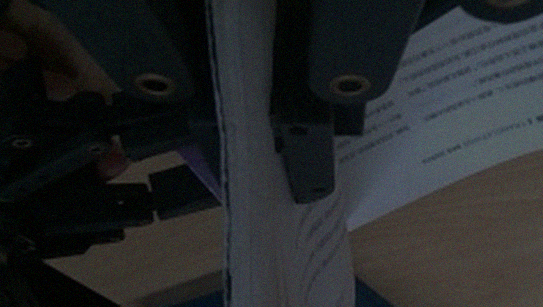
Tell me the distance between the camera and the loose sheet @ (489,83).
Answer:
0.196 m
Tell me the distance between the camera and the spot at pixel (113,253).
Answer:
0.409 m
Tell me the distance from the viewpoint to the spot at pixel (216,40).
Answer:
0.072 m
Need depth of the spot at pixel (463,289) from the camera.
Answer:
0.308 m
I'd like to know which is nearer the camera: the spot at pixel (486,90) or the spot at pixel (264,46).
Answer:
The spot at pixel (264,46)
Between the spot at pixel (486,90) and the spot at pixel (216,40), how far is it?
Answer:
0.158 m
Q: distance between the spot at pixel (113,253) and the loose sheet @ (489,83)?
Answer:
0.321 m
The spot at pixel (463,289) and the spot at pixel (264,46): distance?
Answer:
0.280 m
